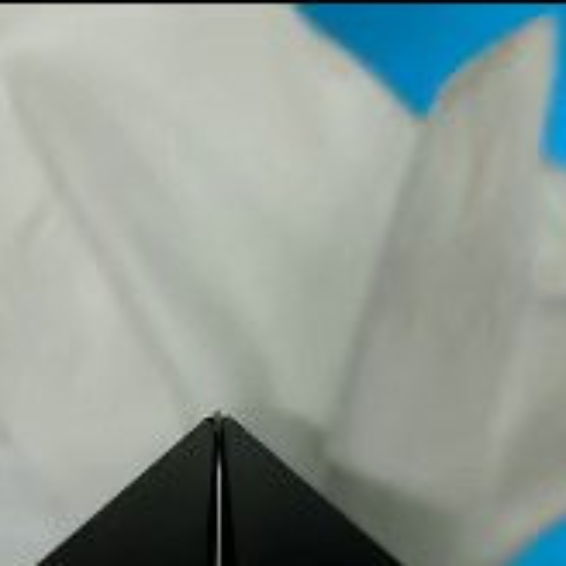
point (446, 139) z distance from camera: 22.8 centimeters
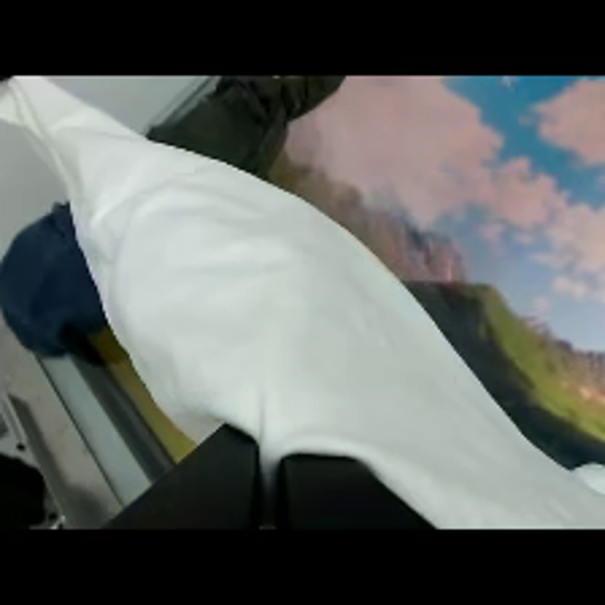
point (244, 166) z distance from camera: 89.0 centimeters
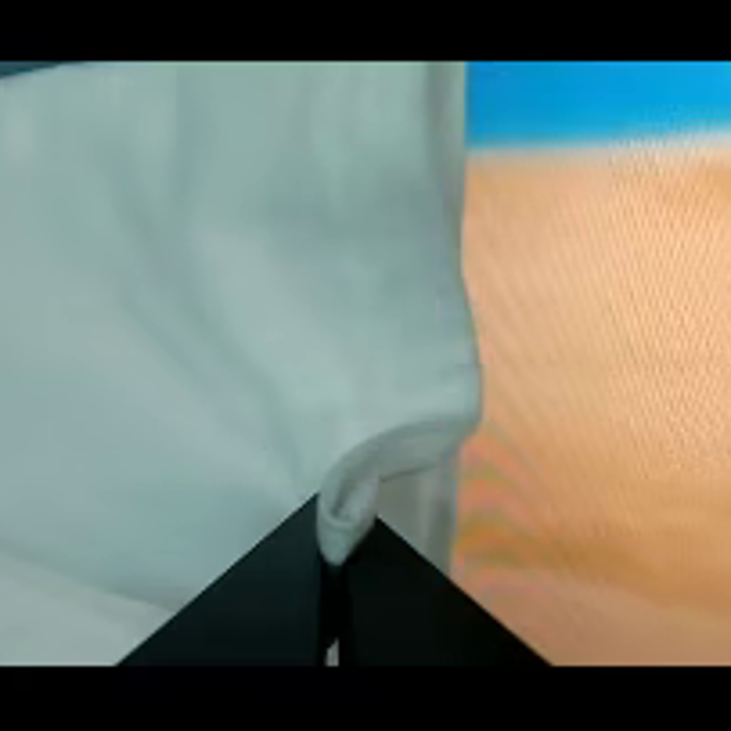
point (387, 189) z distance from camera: 19.9 centimeters
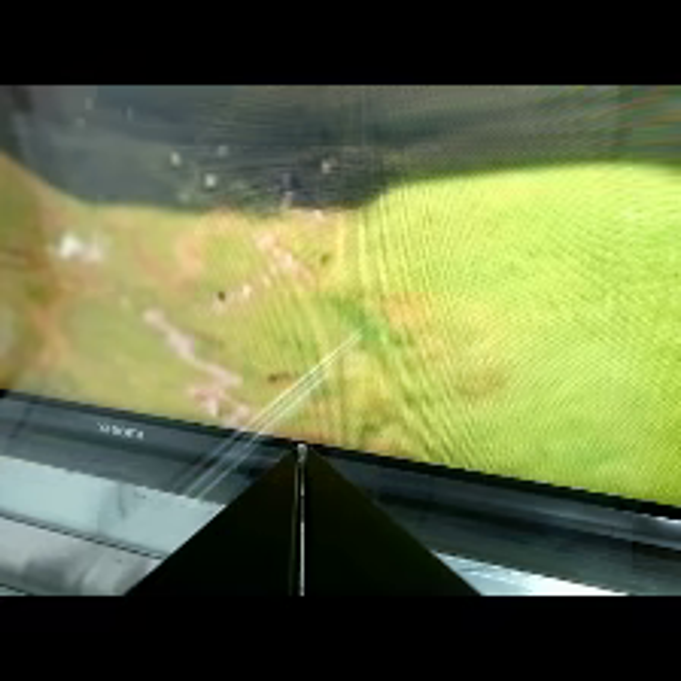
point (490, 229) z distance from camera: 27.4 centimeters
